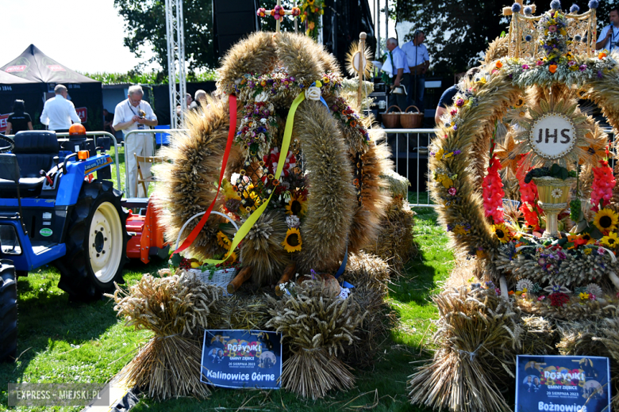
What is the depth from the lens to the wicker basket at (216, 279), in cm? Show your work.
Edge pixels: (188, 269), (226, 287)
Real size across the view ≈ 31.7 cm
Apparent size = √((226 - 188)² + (287 - 269)²) = 42 px
Focal length ≈ 500 px
Depth = focal length · real size / apparent size = 500 · 31.7 / 42 = 377.4 cm
